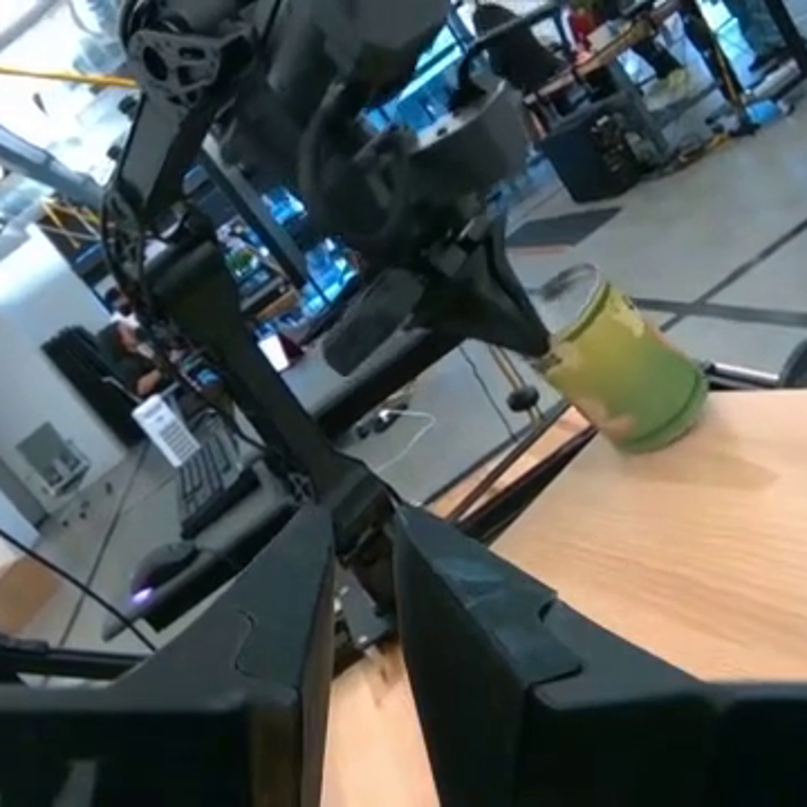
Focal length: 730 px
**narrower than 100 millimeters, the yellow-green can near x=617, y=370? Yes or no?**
Yes.

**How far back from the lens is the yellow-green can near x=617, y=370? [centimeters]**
40.7 centimeters or so.

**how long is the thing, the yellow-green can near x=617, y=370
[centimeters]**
Probably 12.2 centimeters.

